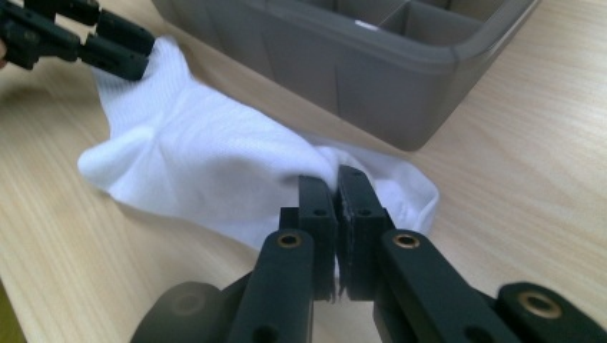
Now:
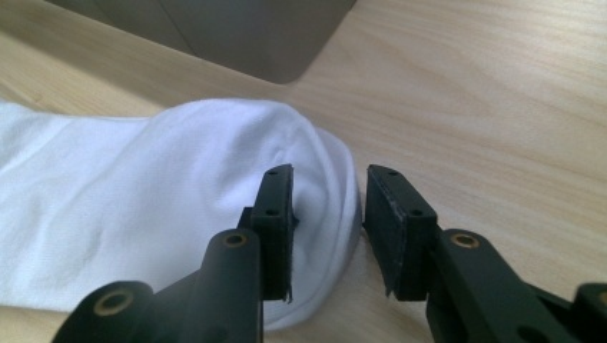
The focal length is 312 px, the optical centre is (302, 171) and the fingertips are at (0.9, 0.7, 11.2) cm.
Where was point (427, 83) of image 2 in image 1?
[520, 172]
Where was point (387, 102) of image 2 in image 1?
[487, 180]
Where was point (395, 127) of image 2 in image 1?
[493, 201]
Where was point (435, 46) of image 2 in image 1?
[528, 143]
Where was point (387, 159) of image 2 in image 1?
[486, 225]
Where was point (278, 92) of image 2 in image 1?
[402, 156]
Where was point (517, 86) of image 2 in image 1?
[595, 188]
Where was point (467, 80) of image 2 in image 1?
[553, 176]
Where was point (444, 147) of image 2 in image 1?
[532, 224]
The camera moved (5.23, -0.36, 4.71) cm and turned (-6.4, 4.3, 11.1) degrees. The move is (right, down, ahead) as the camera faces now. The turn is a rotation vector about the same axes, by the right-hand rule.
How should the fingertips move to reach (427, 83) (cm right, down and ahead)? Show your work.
In image 1: (520, 172)
Lens distortion: small
With the camera's turn undone = (520, 172) rotated by (6.4, -4.3, -11.1) degrees = (482, 100)
Parallax in x = 482 - 427 = 55 px
Pixels from centre = 482 - 302 = 180 px
Depth = (focal length * move right - pixels from centre * move ahead) / parallax = (312 * 5.23 - 180 * 4.71) / 55 = (1631.76 - 847.8) / 55 = 783.96 / 55 = 14.3 cm
Right of the camera = (x - centre x) * depth / focal length = (427 - 302) * 14.3 / 312 = 5.7 cm
Down from the camera = (y - centre y) * depth / focal length = (83 - 171) * 14.3 / 312 = -4.0 cm
Offset = (right, down, depth) - fingertips = (5.7, -4.0, 14.3) - (0.9, 0.7, 11.2) = (4.8, -4.7, 3.1) cm
Would closing now pinch that exact spot? no
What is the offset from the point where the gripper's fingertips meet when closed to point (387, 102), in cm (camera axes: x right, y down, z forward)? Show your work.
In image 1: (487, 180)
Lens distortion: small
With the camera's turn undone = (487, 180) rotated by (6.4, -4.3, -11.1) degrees = (453, 113)
Parallax in x = 453 - 387 = 66 px
Pixels from centre = 453 - 302 = 151 px
Depth = (focal length * move right - pixels from centre * move ahead) / parallax = (312 * 5.23 - 151 * 4.71) / 66 = (1631.76 - 711.21) / 66 = 920.55 / 66 = 13.9 cm
Right of the camera = (x - centre x) * depth / focal length = (387 - 302) * 13.9 / 312 = 3.8 cm
Down from the camera = (y - centre y) * depth / focal length = (102 - 171) * 13.9 / 312 = -3.1 cm
Offset = (right, down, depth) - fingertips = (3.8, -3.1, 13.9) - (0.9, 0.7, 11.2) = (2.9, -3.8, 2.7) cm
Would closing now pinch that exact spot? no
